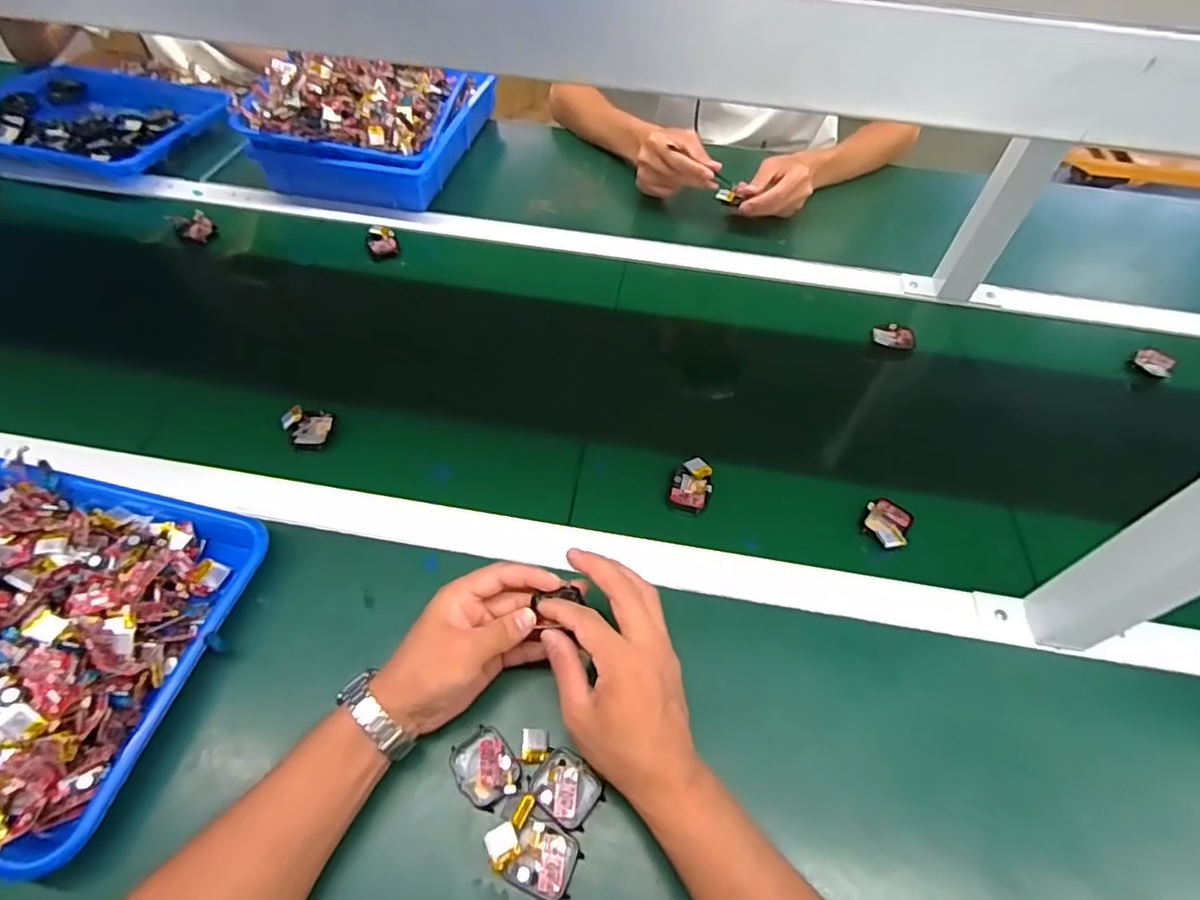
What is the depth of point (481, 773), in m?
0.410
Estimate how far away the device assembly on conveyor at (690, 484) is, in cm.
56.5
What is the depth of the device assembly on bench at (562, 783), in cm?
41.8
